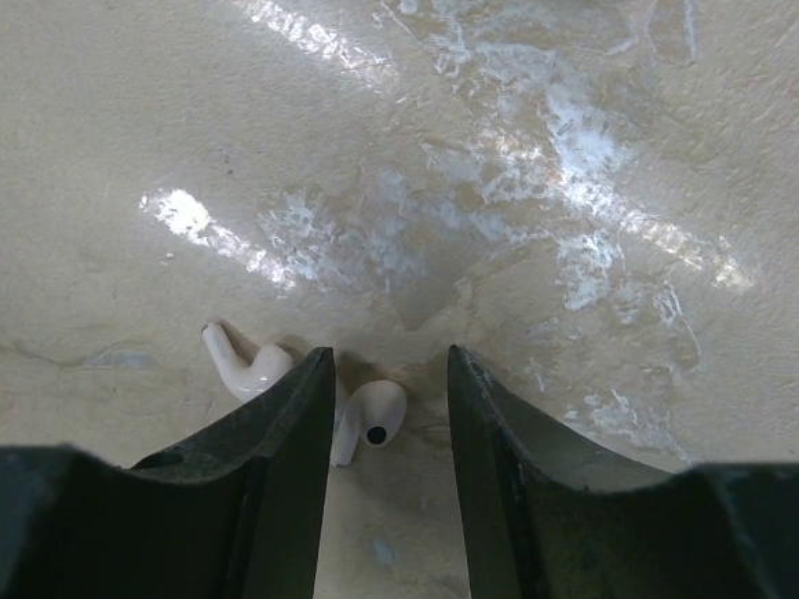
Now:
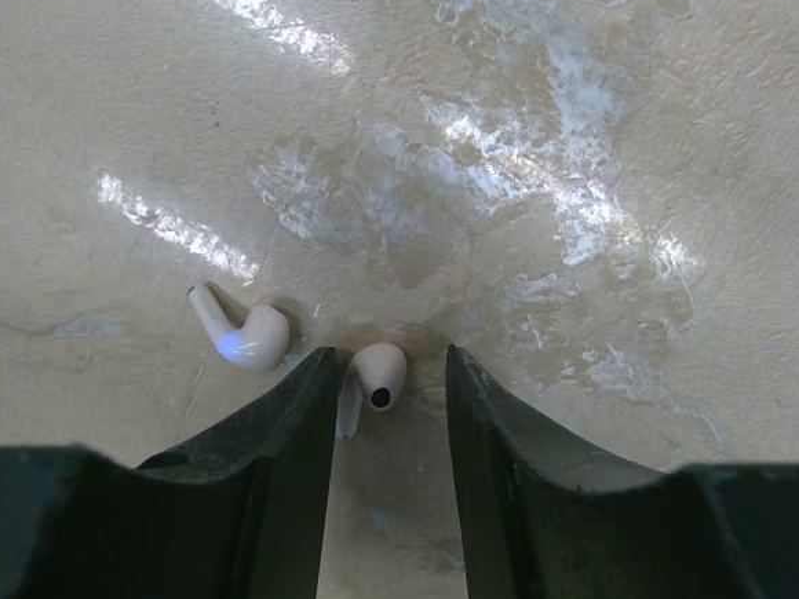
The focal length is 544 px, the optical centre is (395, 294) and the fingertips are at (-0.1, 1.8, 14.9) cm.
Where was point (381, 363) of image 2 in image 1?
[382, 398]
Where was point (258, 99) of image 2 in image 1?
[268, 149]
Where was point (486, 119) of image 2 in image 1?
[487, 166]
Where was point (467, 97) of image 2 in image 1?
[468, 144]
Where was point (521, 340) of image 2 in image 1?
[523, 383]
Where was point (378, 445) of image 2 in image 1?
[380, 480]
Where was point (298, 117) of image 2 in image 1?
[305, 165]
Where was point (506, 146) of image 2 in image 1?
[506, 192]
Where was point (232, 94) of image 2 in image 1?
[244, 144]
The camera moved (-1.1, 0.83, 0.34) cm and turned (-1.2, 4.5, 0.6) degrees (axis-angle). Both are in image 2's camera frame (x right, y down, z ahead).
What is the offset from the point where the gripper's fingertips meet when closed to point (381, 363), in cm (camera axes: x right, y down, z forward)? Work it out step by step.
Match in image 1: (382, 398)
Lens distortion: small
Corrected for the turn = (382, 398) rotated by (1.2, -4.5, -0.6) degrees = (340, 387)
Parallax in x = 340 − 381 = -41 px
Pixels from centre = 340 − 395 = -55 px
Depth = (focal length × move right − pixels from centre × move ahead) / parallax = (544 × (-1.1) − (-55) × 0.34) / (-41) = (-598.4 − (-18.7)) / (-41) = -579.7 / (-41) = 14.1 cm
Right of the camera = (x − centre x) × depth / focal length = (381 − 395) × 14.1 / 544 = -0.4 cm
Down from the camera = (y − centre y) × depth / focal length = (363 − 294) × 14.1 / 544 = 1.8 cm
From the fingertips = (right, down, depth) − fingertips = (-0.4, 1.8, 14.1) − (-0.1, 1.8, 14.9) = (-0.3, 0.0, -0.8) cm
Would closing now pinch that exact spot? yes
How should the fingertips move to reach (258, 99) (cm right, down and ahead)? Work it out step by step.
Match in image 1: (268, 149)
Lens distortion: small
Corrected for the turn = (268, 149) rotated by (1.2, -4.5, -0.6) degrees = (219, 135)
Parallax in x = 219 − 258 = -39 px
Pixels from centre = 219 − 395 = -176 px
Depth = (focal length × move right − pixels from centre × move ahead) / parallax = (544 × (-1.1) − (-176) × 0.34) / (-39) = (-598.4 − (-59.84)) / (-39) = -538.56 / (-39) = 13.8 cm
Right of the camera = (x − centre x) × depth / focal length = (258 − 395) × 13.8 / 544 = -3.5 cm
Down from the camera = (y − centre y) × depth / focal length = (99 − 294) × 13.8 / 544 = -4.9 cm
From the fingertips = (right, down, depth) − fingertips = (-3.5, -4.9, 13.8) − (-0.1, 1.8, 14.9) = (-3.4, -6.7, -1.1) cm
Would closing now pinch that exact spot? no
